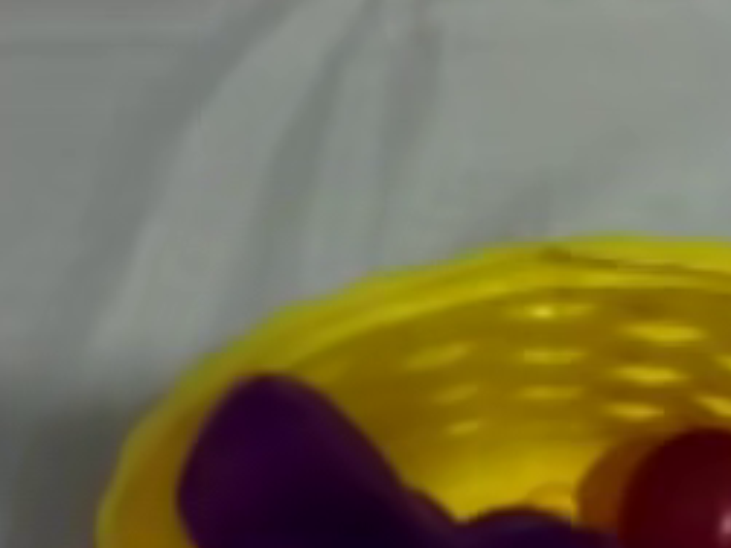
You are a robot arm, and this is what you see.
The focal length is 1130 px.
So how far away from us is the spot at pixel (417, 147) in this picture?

15.2 in or so.

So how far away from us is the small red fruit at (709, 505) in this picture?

10.6 in or so.

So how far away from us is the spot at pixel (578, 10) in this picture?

15.5 in or so.

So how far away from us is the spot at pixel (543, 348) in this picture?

10.4 in or so.

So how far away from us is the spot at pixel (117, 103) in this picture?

16.7 in or so.

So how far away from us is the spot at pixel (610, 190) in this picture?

14.3 in or so.

